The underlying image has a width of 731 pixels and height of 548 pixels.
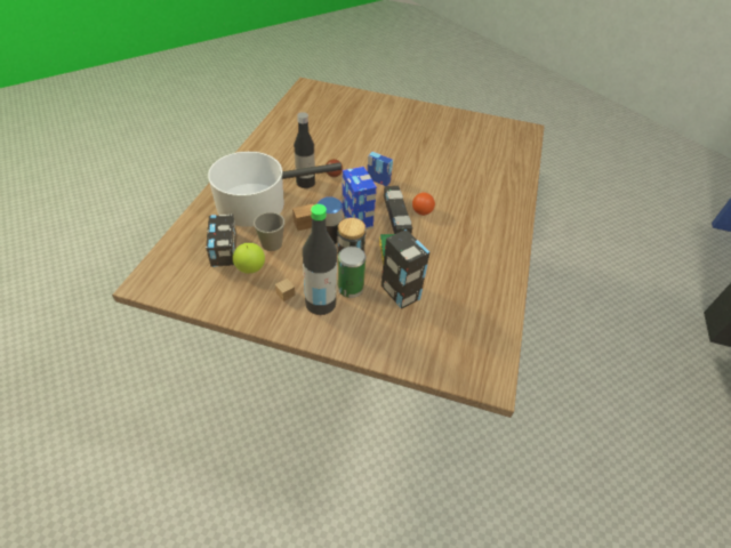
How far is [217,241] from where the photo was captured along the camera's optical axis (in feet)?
4.08

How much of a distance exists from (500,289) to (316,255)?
1.689 feet

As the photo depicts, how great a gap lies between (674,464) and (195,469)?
1857mm

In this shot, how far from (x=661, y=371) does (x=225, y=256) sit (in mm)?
2025

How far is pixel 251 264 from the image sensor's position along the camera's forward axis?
1223 millimetres

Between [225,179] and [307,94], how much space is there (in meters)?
0.64

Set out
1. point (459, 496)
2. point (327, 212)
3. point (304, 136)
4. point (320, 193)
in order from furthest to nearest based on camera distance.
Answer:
point (459, 496), point (320, 193), point (304, 136), point (327, 212)

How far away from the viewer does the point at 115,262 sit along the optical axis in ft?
8.26

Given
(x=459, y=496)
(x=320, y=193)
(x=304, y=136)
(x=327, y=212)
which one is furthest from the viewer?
(x=459, y=496)

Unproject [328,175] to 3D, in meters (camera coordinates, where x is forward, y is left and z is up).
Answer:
(1.542, 0.116, 0.308)

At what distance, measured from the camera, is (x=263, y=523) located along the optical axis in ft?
5.68

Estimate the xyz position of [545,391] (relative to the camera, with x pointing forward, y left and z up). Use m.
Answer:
(2.143, -0.780, -0.508)

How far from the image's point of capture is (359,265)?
114.7cm

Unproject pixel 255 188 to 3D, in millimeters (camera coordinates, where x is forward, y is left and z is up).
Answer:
(1496, 334, 258)

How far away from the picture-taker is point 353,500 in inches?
70.77

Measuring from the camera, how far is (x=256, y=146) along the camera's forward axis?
1652mm

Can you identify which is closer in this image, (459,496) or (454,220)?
(454,220)

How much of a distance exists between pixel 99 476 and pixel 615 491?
1919 mm

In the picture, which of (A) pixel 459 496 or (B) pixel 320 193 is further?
(A) pixel 459 496

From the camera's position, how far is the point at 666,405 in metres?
2.12

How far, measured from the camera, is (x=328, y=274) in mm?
1092

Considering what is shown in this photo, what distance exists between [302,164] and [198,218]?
1.099ft

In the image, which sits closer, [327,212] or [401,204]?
[327,212]
